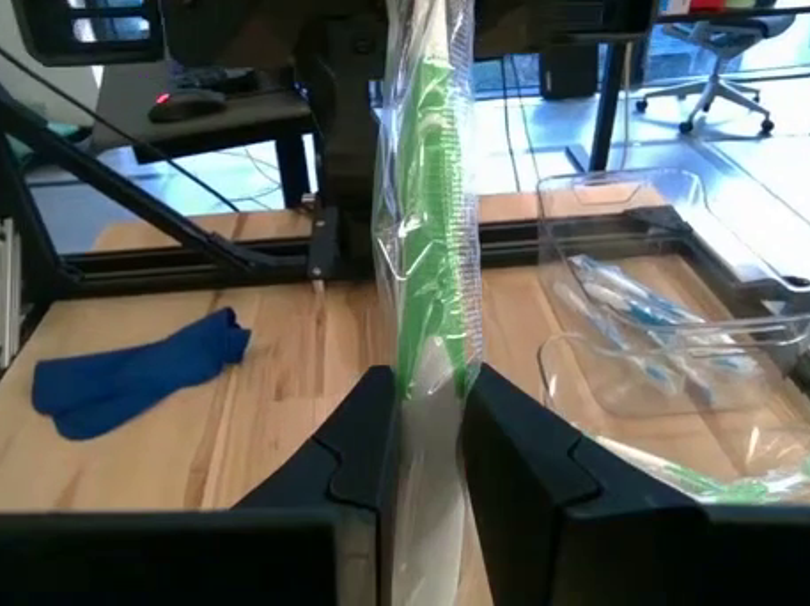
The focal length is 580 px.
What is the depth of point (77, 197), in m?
2.88
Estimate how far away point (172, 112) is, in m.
0.94
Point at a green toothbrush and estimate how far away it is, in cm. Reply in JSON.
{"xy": [426, 217], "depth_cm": 8.9}
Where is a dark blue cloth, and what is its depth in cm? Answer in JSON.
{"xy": [139, 374], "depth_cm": 52.2}
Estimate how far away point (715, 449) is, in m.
0.44
